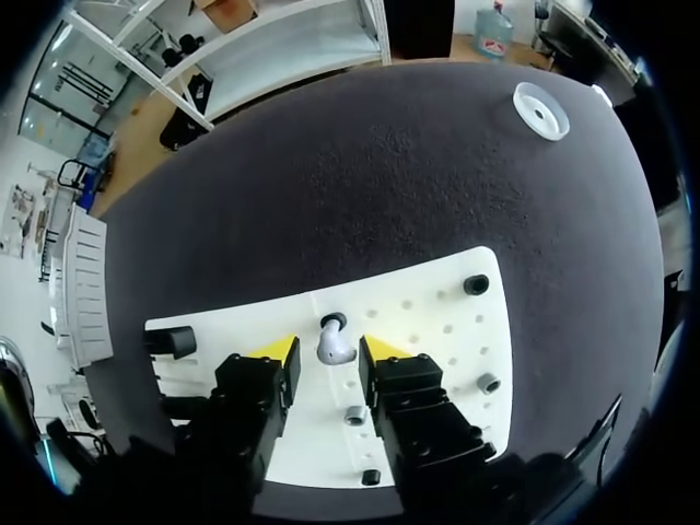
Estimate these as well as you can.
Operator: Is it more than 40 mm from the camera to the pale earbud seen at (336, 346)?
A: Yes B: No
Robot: A
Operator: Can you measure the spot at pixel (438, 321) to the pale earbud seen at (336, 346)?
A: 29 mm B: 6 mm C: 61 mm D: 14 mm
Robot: C
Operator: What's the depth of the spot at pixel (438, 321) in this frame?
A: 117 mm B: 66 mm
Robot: A
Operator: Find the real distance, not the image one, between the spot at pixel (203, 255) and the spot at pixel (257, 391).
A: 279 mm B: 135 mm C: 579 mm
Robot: B
